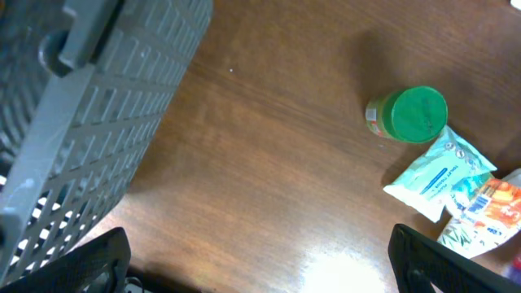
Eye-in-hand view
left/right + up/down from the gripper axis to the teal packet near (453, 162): right by 25.4 centimeters, then down by 9.9 centimeters
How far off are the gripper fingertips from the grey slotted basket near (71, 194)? about 17.7 centimeters
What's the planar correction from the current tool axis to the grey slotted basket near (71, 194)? left by 14.4 centimeters, then down by 4.8 centimeters
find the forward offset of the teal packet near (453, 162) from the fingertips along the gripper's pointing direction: about 23.3 centimeters
